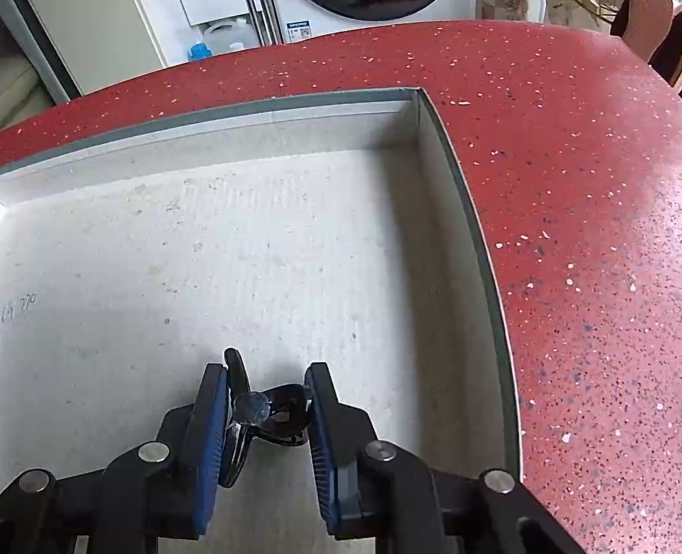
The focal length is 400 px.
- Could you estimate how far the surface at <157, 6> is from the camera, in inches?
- 28.9 inches.
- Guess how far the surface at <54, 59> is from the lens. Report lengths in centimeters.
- 70.2 centimeters.
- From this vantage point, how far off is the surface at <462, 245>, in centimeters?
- 13.9 centimeters.
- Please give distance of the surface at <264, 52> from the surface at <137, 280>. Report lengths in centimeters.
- 21.9 centimeters.
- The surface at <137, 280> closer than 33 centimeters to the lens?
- Yes.
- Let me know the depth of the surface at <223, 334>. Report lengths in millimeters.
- 148 millimeters.
